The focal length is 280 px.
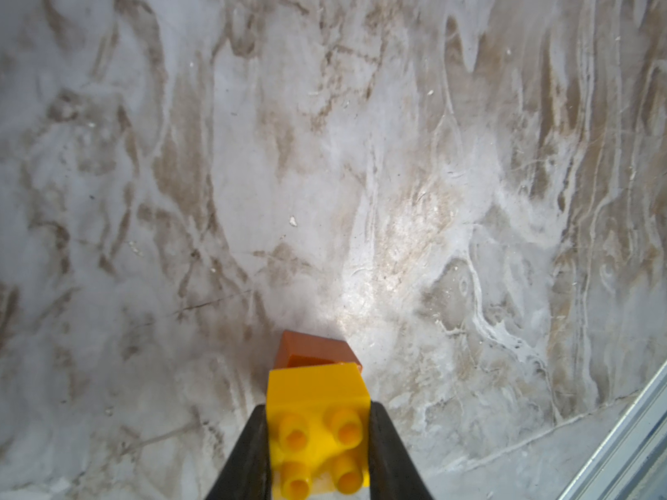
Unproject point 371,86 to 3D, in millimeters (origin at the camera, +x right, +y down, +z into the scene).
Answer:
(15, -60, 114)

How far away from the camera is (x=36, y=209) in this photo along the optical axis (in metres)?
0.090

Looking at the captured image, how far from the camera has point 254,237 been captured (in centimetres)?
11.2

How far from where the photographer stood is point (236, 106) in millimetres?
102

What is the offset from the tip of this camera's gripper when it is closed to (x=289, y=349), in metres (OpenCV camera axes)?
(-0.013, -0.016, 0.017)

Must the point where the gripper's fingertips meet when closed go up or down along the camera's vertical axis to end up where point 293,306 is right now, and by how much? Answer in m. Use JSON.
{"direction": "up", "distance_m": 0.030}

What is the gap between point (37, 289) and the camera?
9.3 cm

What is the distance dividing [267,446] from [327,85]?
0.390ft

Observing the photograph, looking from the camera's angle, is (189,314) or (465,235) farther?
(465,235)

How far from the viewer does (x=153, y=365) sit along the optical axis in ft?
0.358

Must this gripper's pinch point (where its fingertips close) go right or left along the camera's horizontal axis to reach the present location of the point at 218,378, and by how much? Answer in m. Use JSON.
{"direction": "left", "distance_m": 0.045}

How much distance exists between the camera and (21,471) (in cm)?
10.2

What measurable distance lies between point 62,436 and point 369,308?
0.443 feet

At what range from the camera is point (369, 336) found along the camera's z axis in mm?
135

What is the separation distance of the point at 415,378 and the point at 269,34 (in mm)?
158

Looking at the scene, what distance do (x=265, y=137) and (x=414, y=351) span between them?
117mm

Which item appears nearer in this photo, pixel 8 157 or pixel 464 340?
pixel 8 157

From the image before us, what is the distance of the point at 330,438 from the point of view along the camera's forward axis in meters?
0.083

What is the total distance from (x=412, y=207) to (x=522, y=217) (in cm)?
6.3

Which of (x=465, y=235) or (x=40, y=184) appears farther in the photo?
(x=465, y=235)

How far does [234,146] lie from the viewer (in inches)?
4.09

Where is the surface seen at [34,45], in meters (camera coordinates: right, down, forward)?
(-0.091, -0.058, 0.083)

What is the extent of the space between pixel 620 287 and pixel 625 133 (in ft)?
0.276

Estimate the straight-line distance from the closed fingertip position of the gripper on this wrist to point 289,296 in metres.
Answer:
0.046

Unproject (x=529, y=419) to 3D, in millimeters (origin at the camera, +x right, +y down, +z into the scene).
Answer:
(123, 100, 180)
